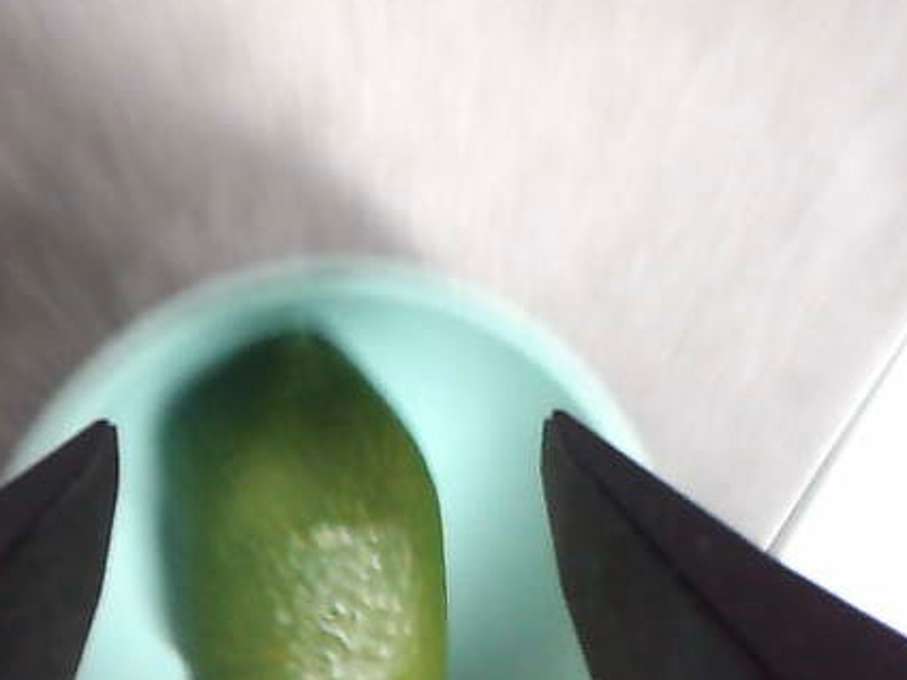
(1) Which direction, left or right, aligns the end effector with the bowl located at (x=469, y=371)?
Solution: Pretty sure it's right.
(2) What's the approach distance from the fingertips to the bowl in meters?
Solution: 0.071 meters along the approach axis.
